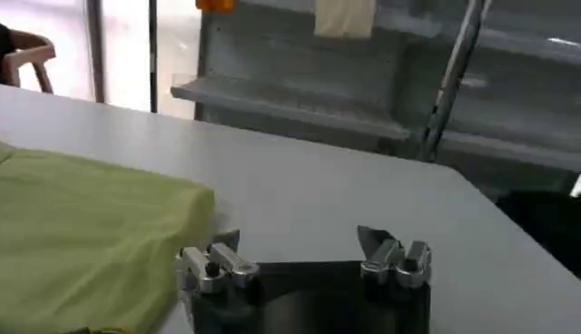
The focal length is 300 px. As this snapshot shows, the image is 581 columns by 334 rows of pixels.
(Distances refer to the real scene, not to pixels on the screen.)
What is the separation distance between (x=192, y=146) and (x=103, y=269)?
0.277m

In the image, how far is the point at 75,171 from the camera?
329mm

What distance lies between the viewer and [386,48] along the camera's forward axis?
1.352m

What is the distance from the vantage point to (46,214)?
268mm

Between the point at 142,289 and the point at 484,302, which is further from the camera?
the point at 484,302

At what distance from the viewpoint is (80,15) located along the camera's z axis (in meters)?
1.637

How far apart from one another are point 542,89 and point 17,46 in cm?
260.5

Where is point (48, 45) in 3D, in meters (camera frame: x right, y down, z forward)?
(-1.187, -0.613, 1.438)

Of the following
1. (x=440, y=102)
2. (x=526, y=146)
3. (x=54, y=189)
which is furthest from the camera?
(x=526, y=146)

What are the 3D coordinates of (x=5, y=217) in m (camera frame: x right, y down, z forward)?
(-0.248, 0.038, 0.257)

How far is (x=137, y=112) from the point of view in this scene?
58.7 cm

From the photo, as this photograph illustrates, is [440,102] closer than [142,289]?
No

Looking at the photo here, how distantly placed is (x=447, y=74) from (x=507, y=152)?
0.457m

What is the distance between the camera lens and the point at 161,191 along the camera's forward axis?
322mm

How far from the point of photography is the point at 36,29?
1.686 m

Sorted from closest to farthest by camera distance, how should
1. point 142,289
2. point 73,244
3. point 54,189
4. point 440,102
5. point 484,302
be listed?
point 142,289
point 73,244
point 484,302
point 54,189
point 440,102

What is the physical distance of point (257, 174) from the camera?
42.6 cm

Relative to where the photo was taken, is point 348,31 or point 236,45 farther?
point 236,45

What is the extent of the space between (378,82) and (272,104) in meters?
0.577

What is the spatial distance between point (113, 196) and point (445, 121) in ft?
3.269

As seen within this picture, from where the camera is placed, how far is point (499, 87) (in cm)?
136.3

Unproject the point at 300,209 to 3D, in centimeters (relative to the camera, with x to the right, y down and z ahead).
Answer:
(0.7, 4.3, 35.9)

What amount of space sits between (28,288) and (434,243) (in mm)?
366
